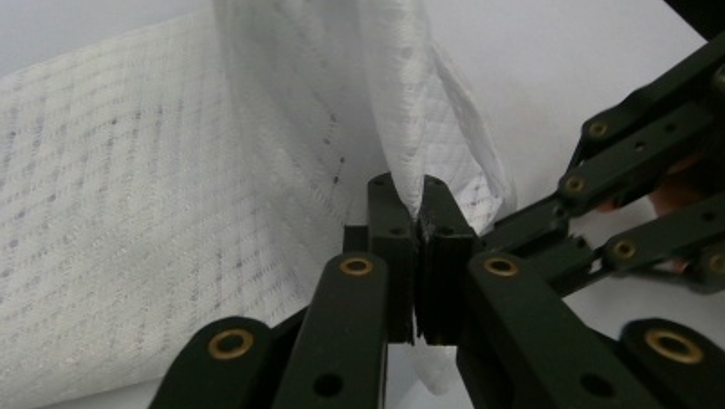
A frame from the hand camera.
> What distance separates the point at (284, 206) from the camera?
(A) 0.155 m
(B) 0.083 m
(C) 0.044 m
A
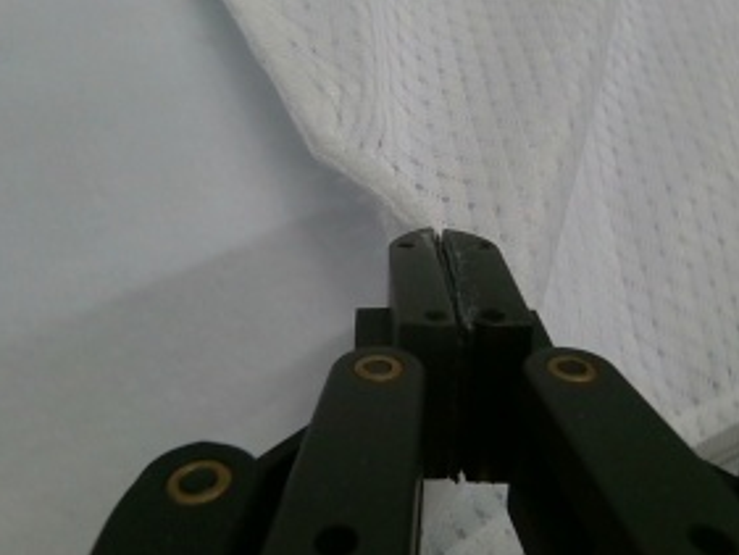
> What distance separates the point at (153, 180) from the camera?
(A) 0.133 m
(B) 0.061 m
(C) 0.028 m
A
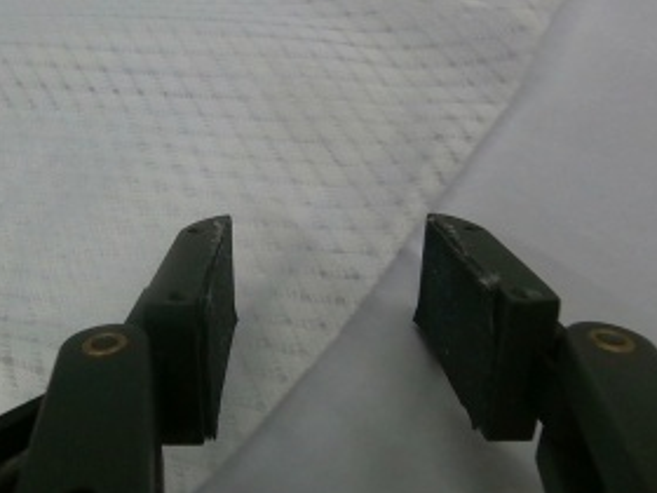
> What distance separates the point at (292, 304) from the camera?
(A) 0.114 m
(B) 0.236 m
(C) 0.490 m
A
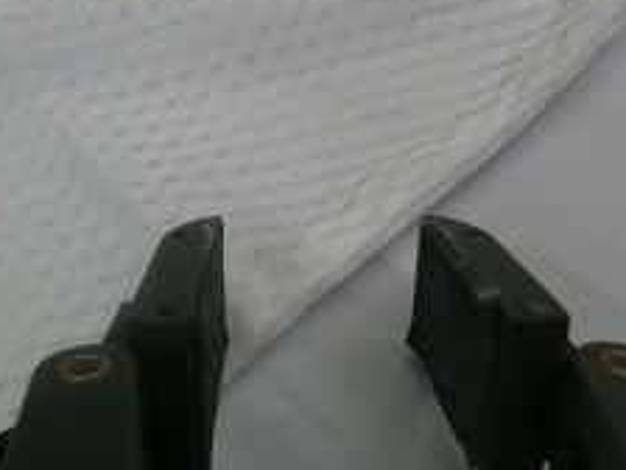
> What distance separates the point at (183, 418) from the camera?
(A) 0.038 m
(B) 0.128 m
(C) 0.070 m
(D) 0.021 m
C
